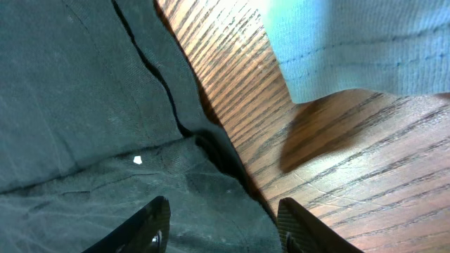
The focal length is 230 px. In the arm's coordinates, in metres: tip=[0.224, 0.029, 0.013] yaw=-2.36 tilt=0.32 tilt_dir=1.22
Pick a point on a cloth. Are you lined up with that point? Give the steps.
Cloth: pixel (350, 44)
Spot straight below the gripper: (236, 171)
Offset right in the image ≈ 0.033 m
Offset up in the image ≈ 0.064 m
Image right, in the arm's axes = (cos(yaw), sin(yaw)) = (cos(-2.36), sin(-2.36)) = (-0.710, -0.704)
Image up, in the arm's axes = (-sin(yaw), cos(yaw)) = (0.704, -0.710)
Move = offset right · image right + offset up · image up = 0.033 · (-0.710, -0.704) + 0.064 · (0.704, -0.710) = (0.022, -0.069) m
Goal = tip + move = (0.224, 0.029) + (0.022, -0.069) = (0.246, -0.040) m
Distance to move = √(0.022² + (-0.069)²) = 0.072 m
Lined up (within 0.02 m)? 0.072 ≥ 0.02, so no
